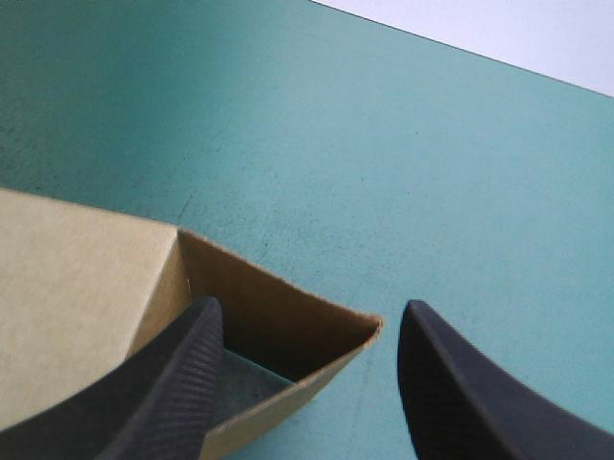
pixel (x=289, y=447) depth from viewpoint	35.4 cm
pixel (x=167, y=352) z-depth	9.0 cm
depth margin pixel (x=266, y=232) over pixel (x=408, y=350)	31.0 cm
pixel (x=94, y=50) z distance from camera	47.4 cm
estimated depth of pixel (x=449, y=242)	44.7 cm
